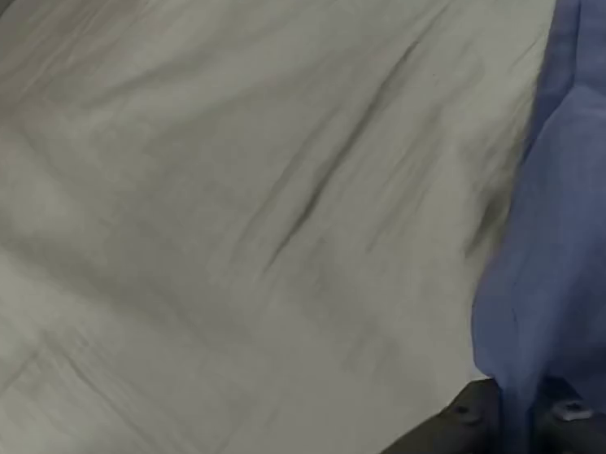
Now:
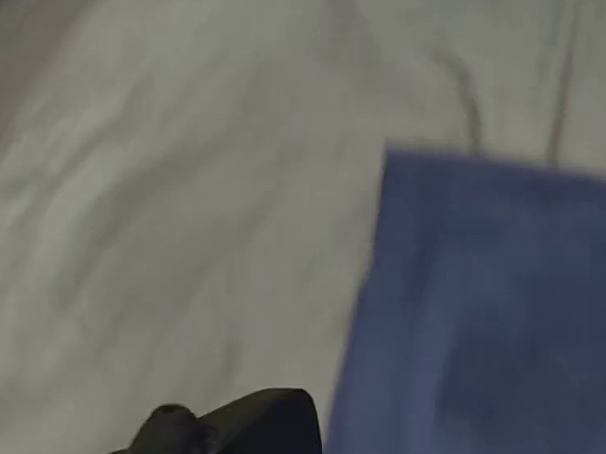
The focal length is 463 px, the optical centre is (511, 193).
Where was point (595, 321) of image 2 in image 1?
out of view
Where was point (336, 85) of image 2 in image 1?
out of view
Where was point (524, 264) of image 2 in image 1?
out of view
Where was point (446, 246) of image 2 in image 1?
out of view
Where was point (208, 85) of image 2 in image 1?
out of view
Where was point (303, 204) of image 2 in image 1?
out of view
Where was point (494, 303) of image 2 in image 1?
out of view
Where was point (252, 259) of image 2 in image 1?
out of view
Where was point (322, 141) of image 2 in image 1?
out of view
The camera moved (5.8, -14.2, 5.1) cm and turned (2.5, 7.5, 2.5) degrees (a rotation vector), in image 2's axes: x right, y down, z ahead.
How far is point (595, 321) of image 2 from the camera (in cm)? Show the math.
Match in image 1: out of view, so can't triangulate
Estimated depth ~ 17.1 cm
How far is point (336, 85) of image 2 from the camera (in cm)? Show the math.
Match in image 1: out of view, so can't triangulate
Estimated depth ~ 21.5 cm
